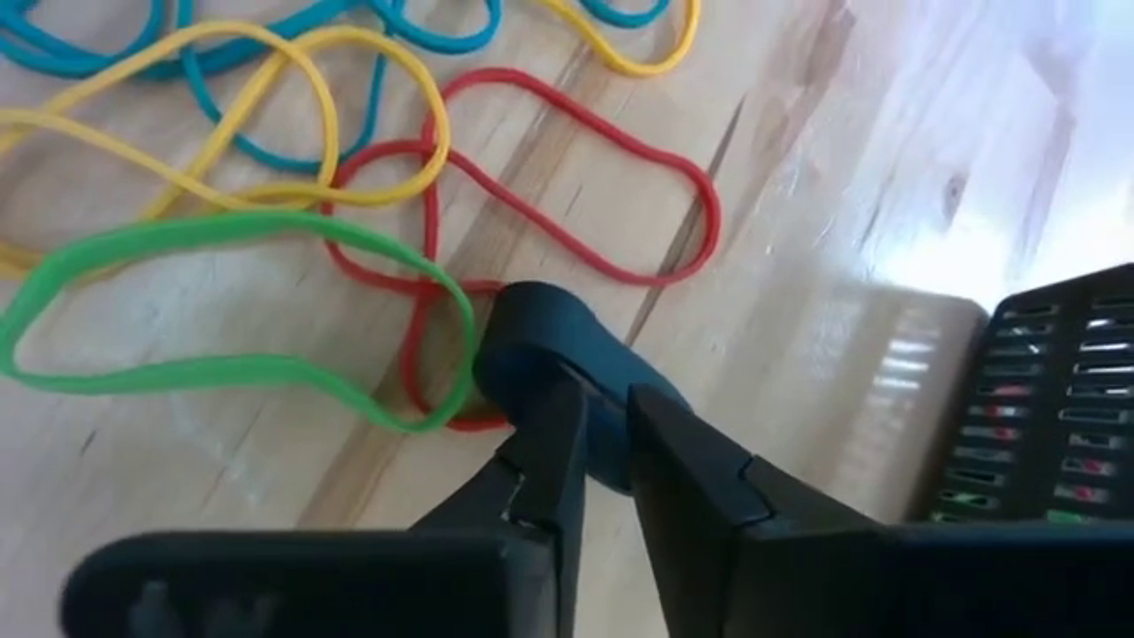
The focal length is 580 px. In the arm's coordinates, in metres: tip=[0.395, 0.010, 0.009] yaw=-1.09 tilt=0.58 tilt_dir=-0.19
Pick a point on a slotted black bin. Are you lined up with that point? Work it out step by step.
Slotted black bin: at (1033, 463)
Where the gripper would land: (619, 414)
Error right in the image ≈ 0.117 m
Error up in the image ≈ -0.015 m
Image right, in the arm's axes = (cos(yaw), sin(yaw)) = (cos(-1.09), sin(-1.09)) = (0.462, -0.887)
Image up, in the arm's axes = (-sin(yaw), cos(yaw)) = (0.887, 0.462)
Move = error right × image right + error up × image up = 0.117 × (0.462, -0.887) + (-0.015) × (0.887, 0.462) = (0.041, -0.111) m
New position = tip + move = (0.395, 0.010) + (0.041, -0.111) = (0.436, -0.101) m
Length of the move = √(0.041² + (-0.111)²) = 0.118 m
Lined up (within 0.02 m)? 0.118 ≥ 0.02, so no
